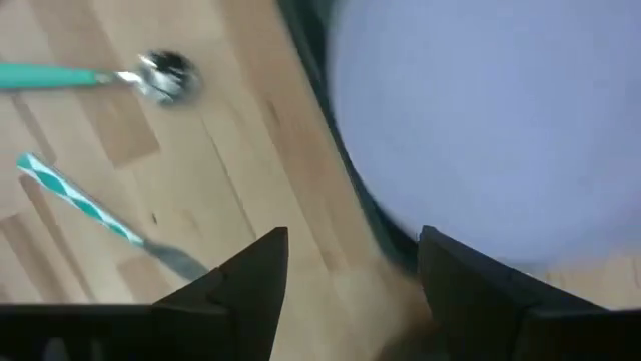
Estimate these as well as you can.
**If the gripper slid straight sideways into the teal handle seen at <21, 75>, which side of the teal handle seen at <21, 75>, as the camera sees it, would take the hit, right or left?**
Right.

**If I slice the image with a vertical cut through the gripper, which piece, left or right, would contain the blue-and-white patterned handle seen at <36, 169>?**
Left.

